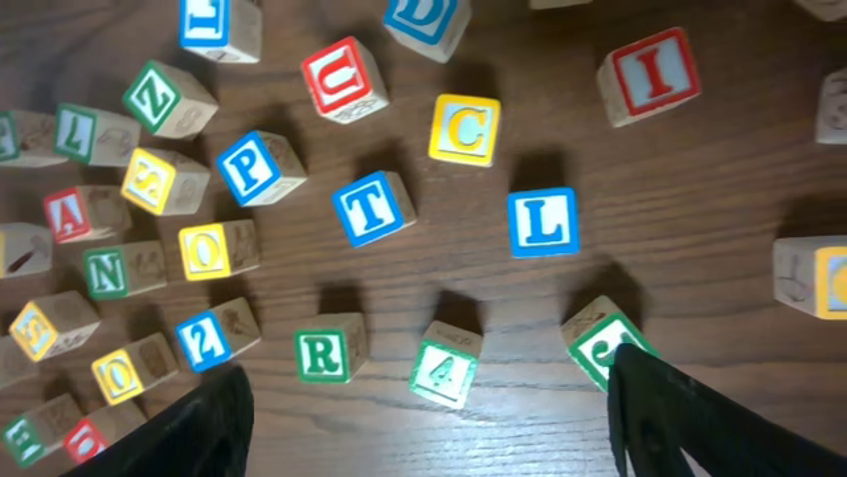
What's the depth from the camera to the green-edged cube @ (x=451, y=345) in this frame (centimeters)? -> 21.7 centimeters
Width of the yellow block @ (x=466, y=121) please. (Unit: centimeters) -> 3.0 centimeters
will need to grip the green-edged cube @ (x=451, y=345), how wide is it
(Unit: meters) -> 0.029 meters
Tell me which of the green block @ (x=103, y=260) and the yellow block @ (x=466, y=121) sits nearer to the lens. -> the yellow block
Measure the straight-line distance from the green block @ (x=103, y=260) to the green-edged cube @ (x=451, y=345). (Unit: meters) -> 0.213 meters
